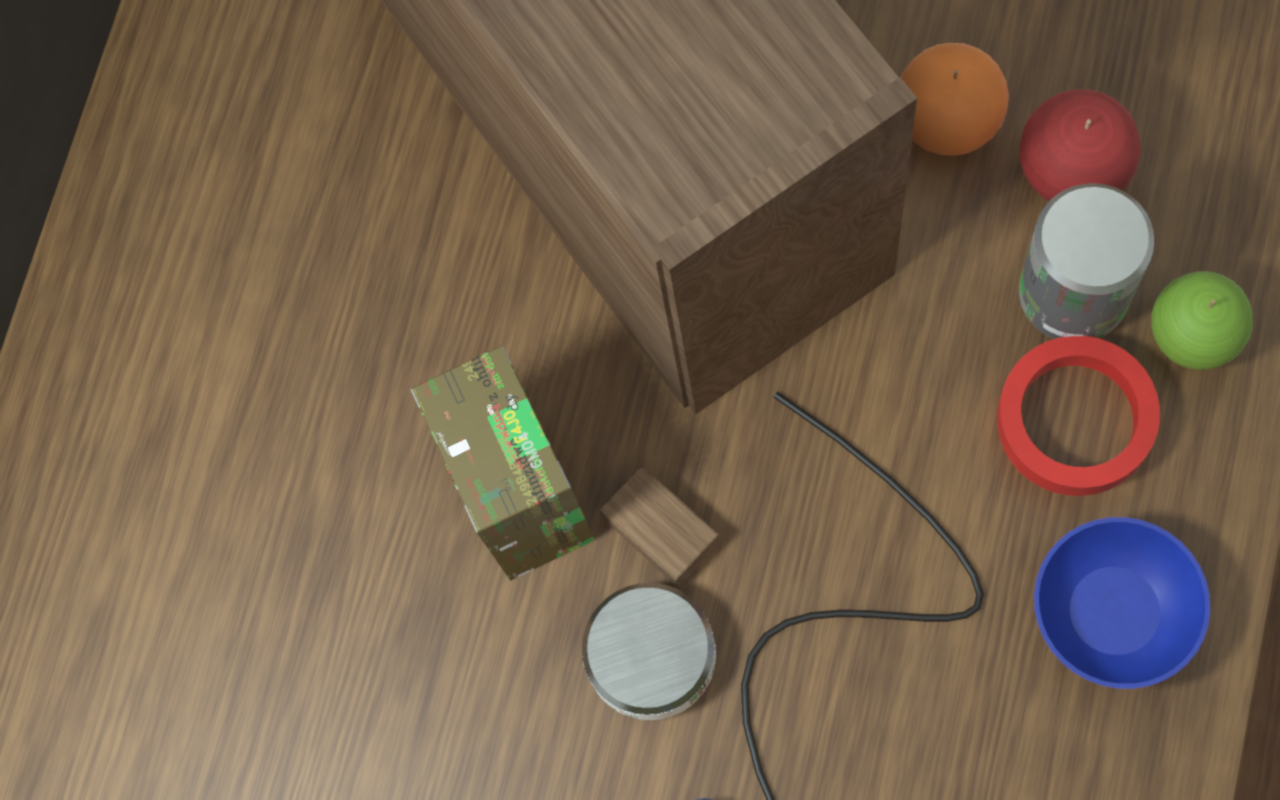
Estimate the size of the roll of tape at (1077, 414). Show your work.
Physical size: about 10.7 cm
Edge pixels: (1036, 484), (1118, 347)
Size in the image = sqrt((1118 - 1036)^2 + (484 - 347)^2) = 160 px
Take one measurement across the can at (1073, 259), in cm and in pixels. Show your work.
Physical size: about 7.1 cm
Edge pixels: (1030, 246), (1140, 280)
Size in the image = sqrt((1140 - 1030)^2 + (280 - 246)^2) = 115 px
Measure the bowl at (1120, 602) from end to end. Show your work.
Physical size: about 10.9 cm
Edge pixels: (1034, 602), (1209, 602)
Size in the image = 1209 - 1034 = 175 px
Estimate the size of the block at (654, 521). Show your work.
Physical size: about 7.2 cm
Edge pixels: (619, 489), (699, 562)
Size in the image = sqrt((699 - 619)^2 + (562 - 489)^2) = 108 px
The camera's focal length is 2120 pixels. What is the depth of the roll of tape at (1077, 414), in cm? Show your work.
Depth = focal length * physical size / size in the image = 2120 * 10.7 / 160 = 141.8 cm
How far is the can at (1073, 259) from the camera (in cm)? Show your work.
Depth = focal length * physical size / size in the image = 2120 * 7.1 / 115 = 130.9 cm
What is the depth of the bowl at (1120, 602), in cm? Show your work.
Depth = focal length * physical size / size in the image = 2120 * 10.9 / 175 = 132.0 cm
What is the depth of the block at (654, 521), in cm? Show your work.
Depth = focal length * physical size / size in the image = 2120 * 7.2 / 108 = 141.3 cm
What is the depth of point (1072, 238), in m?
1.325
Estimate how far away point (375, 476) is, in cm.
143.1
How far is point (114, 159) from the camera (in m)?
1.510
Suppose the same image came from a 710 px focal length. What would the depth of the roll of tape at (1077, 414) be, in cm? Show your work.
Depth = focal length * physical size / size in the image = 710 * 10.7 / 160 = 47.5 cm
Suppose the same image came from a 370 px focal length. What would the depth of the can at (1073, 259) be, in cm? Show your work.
Depth = focal length * physical size / size in the image = 370 * 7.1 / 115 = 22.8 cm
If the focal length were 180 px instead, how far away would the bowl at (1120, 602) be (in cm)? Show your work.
Depth = focal length * physical size / size in the image = 180 * 10.9 / 175 = 11.2 cm
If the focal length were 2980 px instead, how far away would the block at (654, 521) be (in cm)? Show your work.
Depth = focal length * physical size / size in the image = 2980 * 7.2 / 108 = 198.7 cm
